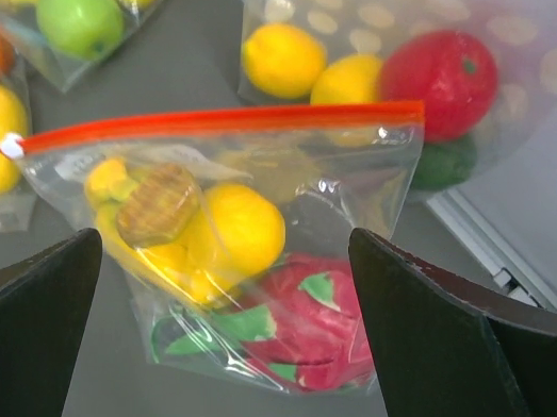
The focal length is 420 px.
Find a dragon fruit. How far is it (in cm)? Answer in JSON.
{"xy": [296, 324], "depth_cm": 27.0}
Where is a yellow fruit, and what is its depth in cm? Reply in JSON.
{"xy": [282, 57], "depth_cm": 36.5}
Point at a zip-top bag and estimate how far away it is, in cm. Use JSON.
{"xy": [228, 210], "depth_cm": 27.1}
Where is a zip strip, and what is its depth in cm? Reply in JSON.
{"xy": [202, 122], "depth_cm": 20.7}
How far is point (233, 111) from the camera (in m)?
0.199
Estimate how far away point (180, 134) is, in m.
0.219
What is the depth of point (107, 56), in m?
0.450
